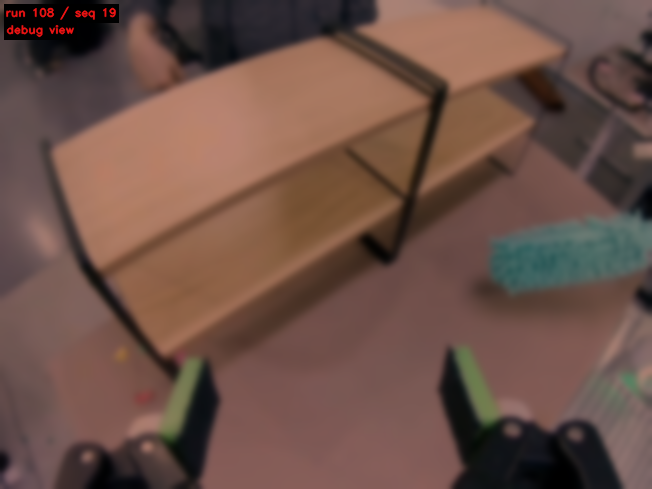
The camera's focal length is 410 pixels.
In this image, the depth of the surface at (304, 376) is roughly 59.0 cm.
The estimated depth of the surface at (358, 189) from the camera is 59.9 cm.
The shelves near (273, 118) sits 40.1 cm from the camera.
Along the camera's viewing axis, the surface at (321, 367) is 60.0 cm out.
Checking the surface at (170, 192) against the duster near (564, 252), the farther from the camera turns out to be the duster near (564, 252).
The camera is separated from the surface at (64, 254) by 166.8 cm.
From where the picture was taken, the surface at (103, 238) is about 30.4 cm away.
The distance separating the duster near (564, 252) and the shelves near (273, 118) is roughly 47.1 cm.
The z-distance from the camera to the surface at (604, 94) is 138.2 cm.
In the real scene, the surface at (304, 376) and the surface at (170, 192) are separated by 36.6 cm, point to point.
